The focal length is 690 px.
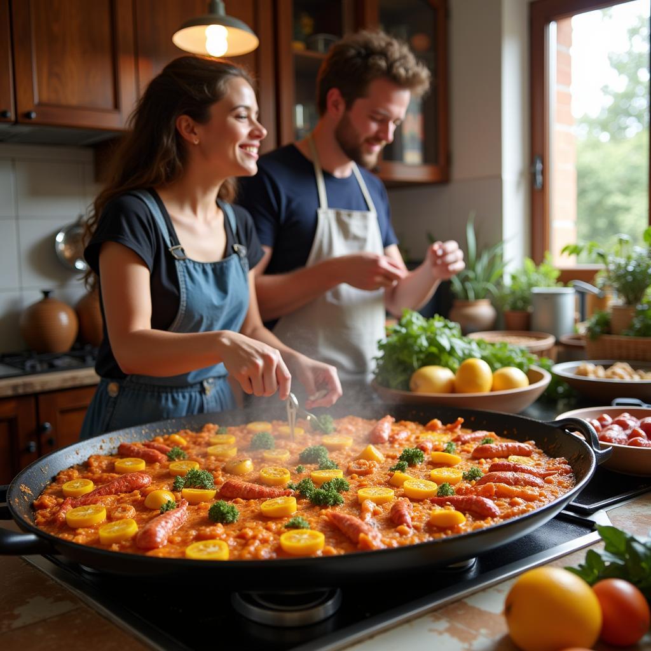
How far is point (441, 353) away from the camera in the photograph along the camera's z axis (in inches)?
78.7

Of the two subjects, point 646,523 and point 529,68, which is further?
point 529,68

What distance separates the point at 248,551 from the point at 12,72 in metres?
2.49

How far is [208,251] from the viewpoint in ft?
6.35

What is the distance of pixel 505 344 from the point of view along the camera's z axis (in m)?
2.11

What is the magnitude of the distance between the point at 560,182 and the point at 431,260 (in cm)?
217

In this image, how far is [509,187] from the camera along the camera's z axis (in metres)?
4.11

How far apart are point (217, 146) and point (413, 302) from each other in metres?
1.07

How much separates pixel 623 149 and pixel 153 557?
147 inches

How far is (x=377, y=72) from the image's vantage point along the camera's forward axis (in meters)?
2.38

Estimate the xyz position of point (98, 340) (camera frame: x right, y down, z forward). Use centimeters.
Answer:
(-111, 7, 337)

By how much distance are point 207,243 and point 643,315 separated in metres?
1.47

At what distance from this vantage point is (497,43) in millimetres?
4008

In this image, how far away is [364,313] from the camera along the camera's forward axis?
258 cm

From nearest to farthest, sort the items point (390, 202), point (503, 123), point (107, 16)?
point (107, 16) → point (503, 123) → point (390, 202)

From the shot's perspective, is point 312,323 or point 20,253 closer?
point 312,323

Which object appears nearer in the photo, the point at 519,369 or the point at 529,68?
the point at 519,369

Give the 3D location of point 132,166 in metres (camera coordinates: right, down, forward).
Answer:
(-0.53, -0.44, 1.90)

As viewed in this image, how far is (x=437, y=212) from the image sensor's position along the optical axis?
448 centimetres

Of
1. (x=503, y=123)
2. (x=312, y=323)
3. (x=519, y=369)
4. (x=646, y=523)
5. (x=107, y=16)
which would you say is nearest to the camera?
(x=646, y=523)

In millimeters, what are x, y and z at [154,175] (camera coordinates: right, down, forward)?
(-457, -402, 1839)

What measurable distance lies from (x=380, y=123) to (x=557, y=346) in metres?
1.34

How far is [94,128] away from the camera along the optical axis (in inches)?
118
